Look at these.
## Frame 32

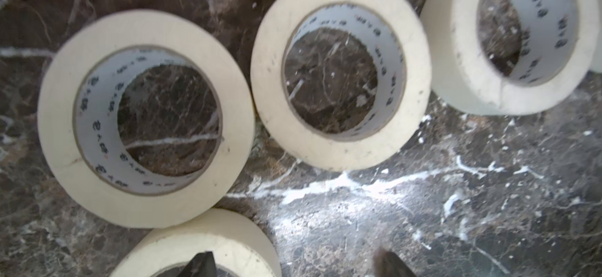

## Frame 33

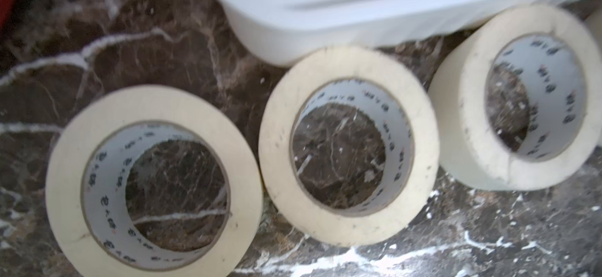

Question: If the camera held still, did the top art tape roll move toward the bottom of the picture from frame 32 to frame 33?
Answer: yes

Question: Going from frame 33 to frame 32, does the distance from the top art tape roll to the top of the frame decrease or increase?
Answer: decrease

